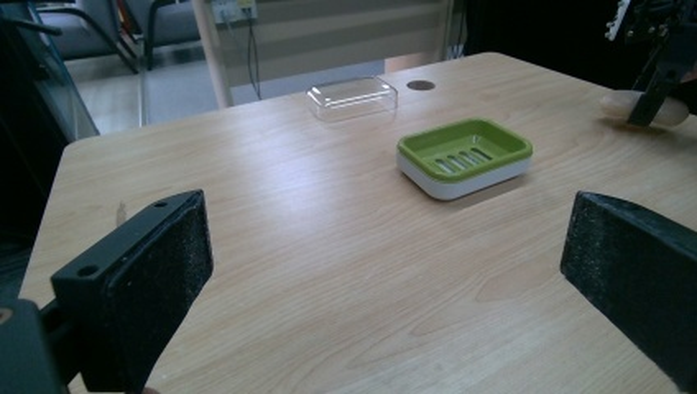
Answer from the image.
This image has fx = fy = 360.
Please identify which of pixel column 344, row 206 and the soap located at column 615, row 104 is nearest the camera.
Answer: Pixel column 344, row 206 is closest.
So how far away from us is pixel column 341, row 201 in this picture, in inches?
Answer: 14.8 inches or so.
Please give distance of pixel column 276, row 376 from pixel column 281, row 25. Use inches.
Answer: 60.8 inches or so.
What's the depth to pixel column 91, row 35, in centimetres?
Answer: About 277.8 centimetres.
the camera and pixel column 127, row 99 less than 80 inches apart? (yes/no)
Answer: No
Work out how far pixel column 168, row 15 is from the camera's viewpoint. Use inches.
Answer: Looks like 108.5 inches.
